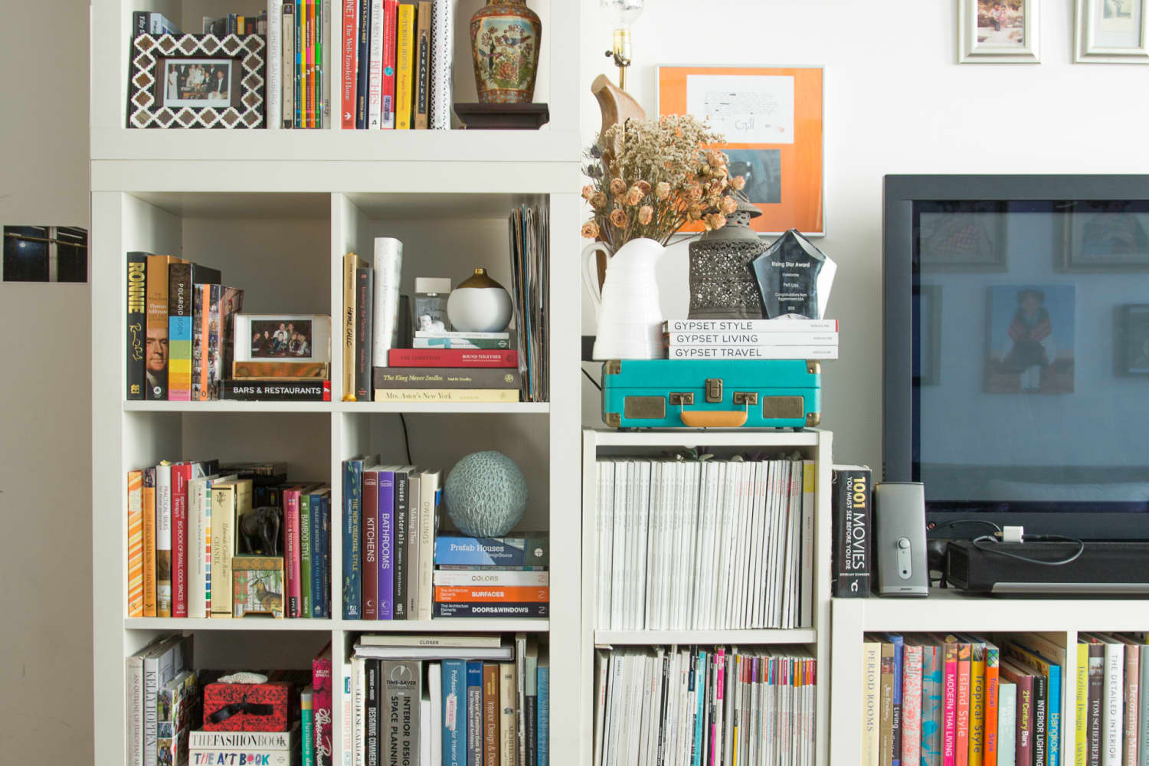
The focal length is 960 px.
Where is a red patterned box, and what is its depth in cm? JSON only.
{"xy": [247, 706], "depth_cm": 154.7}
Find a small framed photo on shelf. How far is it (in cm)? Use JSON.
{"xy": [197, 82], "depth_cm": 152.0}
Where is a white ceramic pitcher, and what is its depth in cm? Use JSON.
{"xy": [626, 301], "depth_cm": 155.2}
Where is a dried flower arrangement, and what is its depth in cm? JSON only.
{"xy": [656, 181], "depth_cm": 158.8}
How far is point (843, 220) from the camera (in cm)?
187.4
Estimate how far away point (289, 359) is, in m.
1.551
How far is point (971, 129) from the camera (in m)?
1.874
